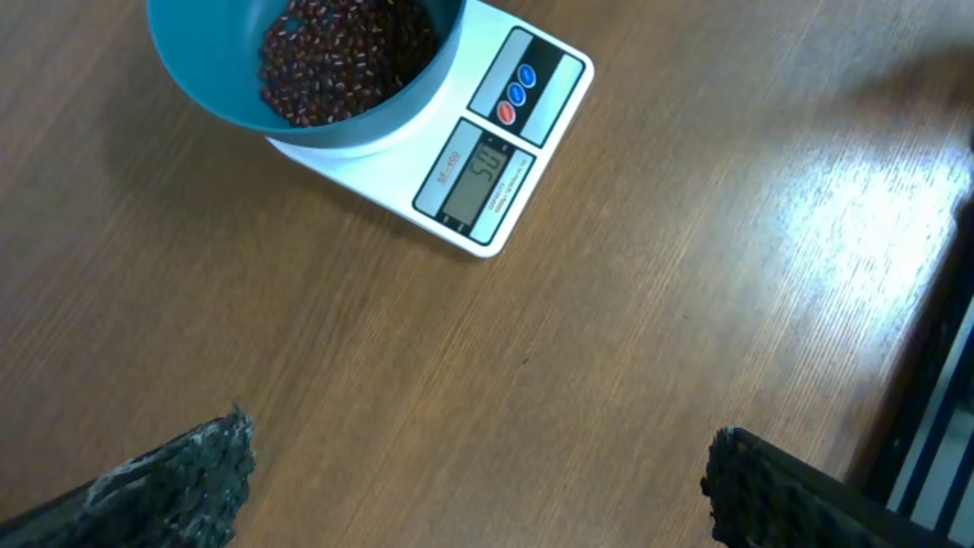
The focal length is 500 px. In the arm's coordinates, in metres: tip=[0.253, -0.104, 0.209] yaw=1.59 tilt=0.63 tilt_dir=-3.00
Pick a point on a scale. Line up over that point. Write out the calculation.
Scale: pixel (502, 152)
Spot straight below the gripper: (516, 388)
Error right in the image ~ -0.009 m
Error up in the image ~ 0.149 m
Image right, in the arm's axes = (cos(yaw), sin(yaw)) = (cos(1.59), sin(1.59)) = (-0.019, 1.000)
Image up, in the arm's axes = (-sin(yaw), cos(yaw)) = (-1.000, -0.019)
Move = error right * image right + error up * image up = -0.009 * (-0.019, 1.000) + 0.149 * (-1.000, -0.019) = (-0.149, -0.012) m
Target = tip + move = (0.253, -0.104) + (-0.149, -0.012) = (0.104, -0.116) m
Distance to move = sqrt((-0.149)**2 + (-0.012)**2) = 0.149 m
Lined up to begin with (within 0.02 m)? 0.149 >= 0.02, so no
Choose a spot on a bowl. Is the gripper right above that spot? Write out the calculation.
Bowl: pixel (213, 92)
Spot straight below the gripper: (516, 388)
Error right in the image ~ -0.161 m
Error up in the image ~ 0.158 m
Image right, in the arm's axes = (cos(yaw), sin(yaw)) = (cos(1.59), sin(1.59)) = (-0.019, 1.000)
Image up, in the arm's axes = (-sin(yaw), cos(yaw)) = (-1.000, -0.019)
Move = error right * image right + error up * image up = -0.161 * (-0.019, 1.000) + 0.158 * (-1.000, -0.019) = (-0.155, -0.164) m
Target = tip + move = (0.253, -0.104) + (-0.155, -0.164) = (0.098, -0.268) m
Distance to move = sqrt((-0.155)**2 + (-0.164)**2) = 0.226 m
Lined up (within 0.02 m)? 0.226 >= 0.02, so no
